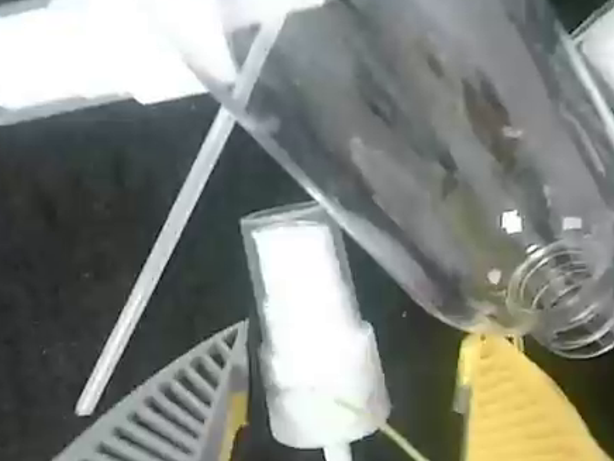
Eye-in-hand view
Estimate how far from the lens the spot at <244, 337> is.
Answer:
approximately 4.8 inches
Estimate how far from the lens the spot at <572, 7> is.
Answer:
approximately 4.9 inches
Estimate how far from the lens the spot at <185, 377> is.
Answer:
approximately 4.4 inches
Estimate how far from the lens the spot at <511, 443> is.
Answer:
approximately 3.7 inches
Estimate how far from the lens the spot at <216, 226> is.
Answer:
approximately 5.1 inches
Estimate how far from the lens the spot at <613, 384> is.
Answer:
approximately 5.3 inches
